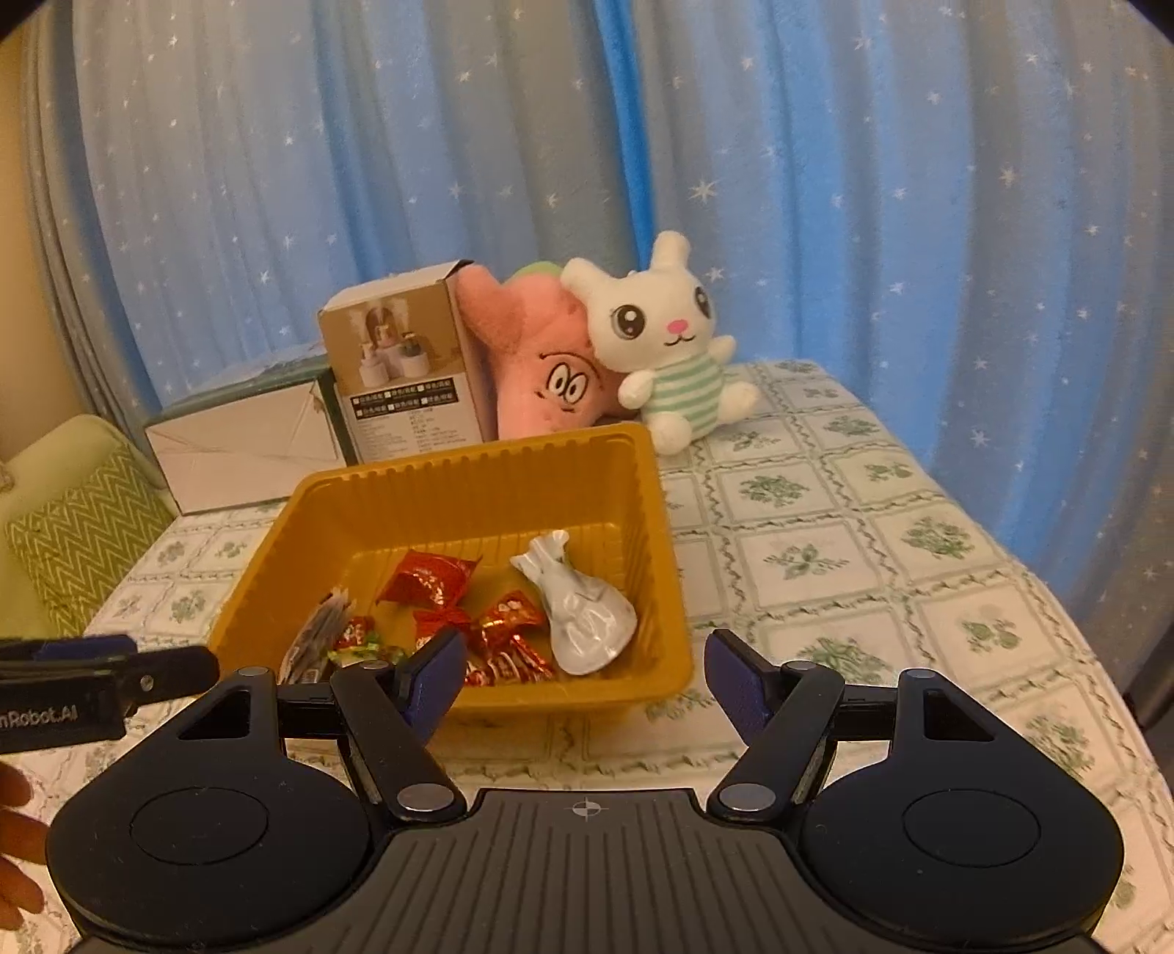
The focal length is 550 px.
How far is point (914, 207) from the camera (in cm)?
51.9
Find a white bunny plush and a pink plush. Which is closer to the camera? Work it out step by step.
White bunny plush: pixel (660, 344), depth ≈ 43.8 cm
Pink plush: pixel (543, 366), depth ≈ 48.3 cm
Depths: 43.8 < 48.3
Answer: white bunny plush
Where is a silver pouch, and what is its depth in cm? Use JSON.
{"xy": [579, 601], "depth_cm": 30.5}
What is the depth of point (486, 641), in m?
0.306
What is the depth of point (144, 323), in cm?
91.6
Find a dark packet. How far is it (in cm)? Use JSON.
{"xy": [316, 638], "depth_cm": 29.3}
